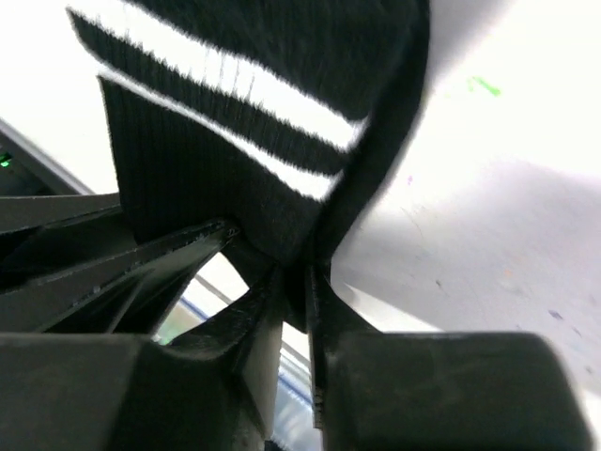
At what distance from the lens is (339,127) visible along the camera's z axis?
8.4 cm

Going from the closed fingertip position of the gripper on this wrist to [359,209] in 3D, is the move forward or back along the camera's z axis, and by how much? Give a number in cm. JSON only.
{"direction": "back", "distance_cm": 3.8}

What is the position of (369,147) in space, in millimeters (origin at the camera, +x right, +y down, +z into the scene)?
(15, -19, 92)

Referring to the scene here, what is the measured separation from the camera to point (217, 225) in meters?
0.142

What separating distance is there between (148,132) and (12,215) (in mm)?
58

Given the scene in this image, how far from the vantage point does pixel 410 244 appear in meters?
0.110

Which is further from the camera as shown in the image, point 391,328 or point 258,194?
point 391,328

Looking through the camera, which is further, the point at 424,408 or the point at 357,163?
the point at 357,163

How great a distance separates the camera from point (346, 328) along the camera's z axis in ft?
0.266

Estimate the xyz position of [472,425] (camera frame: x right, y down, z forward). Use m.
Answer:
(0.013, 0.016, 0.029)

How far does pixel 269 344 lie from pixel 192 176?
2.69 inches

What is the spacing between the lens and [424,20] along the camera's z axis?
0.218ft

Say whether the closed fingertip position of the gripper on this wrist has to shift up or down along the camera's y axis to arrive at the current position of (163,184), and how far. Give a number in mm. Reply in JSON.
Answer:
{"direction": "up", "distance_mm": 33}

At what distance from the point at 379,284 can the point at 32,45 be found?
20.1 cm

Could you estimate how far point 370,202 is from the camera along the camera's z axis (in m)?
0.109

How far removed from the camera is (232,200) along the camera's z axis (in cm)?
13.8

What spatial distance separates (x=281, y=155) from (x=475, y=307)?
2.90 inches

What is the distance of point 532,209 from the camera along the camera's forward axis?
7.9 cm

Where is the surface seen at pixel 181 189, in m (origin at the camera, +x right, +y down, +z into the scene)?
(-0.048, -0.013, 0.139)

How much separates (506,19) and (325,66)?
0.108 feet

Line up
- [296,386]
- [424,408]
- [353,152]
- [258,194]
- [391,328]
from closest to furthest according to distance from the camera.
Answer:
[424,408] < [353,152] < [258,194] < [391,328] < [296,386]

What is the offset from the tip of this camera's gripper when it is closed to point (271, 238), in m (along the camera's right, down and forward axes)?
(-0.008, -0.013, -0.016)

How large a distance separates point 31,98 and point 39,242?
0.153 metres

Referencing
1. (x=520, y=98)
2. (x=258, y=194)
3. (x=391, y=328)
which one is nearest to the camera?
(x=520, y=98)

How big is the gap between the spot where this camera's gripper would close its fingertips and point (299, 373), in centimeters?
15.3

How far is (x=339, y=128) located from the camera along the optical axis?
8.5cm

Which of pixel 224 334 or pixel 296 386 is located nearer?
pixel 224 334
